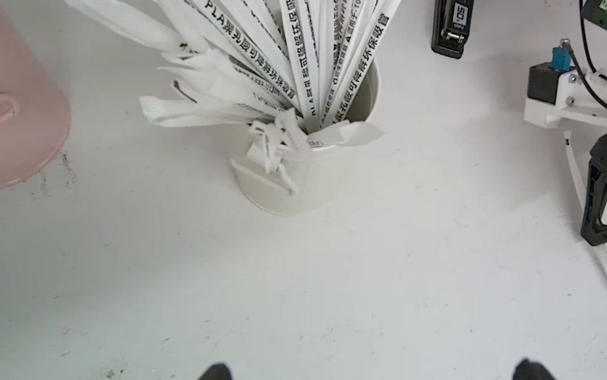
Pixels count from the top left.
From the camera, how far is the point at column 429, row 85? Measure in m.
0.401
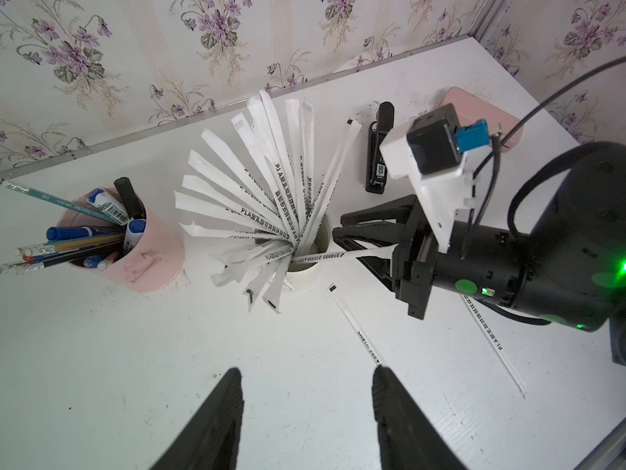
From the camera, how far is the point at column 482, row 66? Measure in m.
0.622
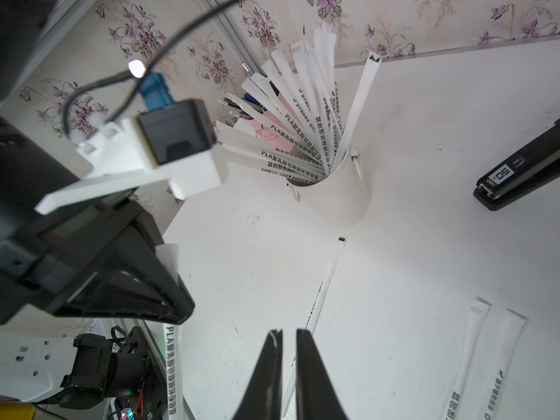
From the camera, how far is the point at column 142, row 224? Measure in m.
0.163
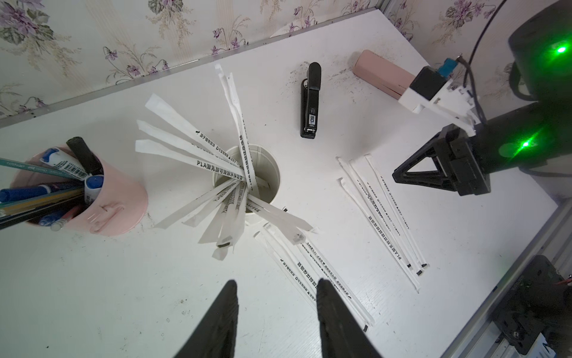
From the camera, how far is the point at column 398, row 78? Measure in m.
0.510
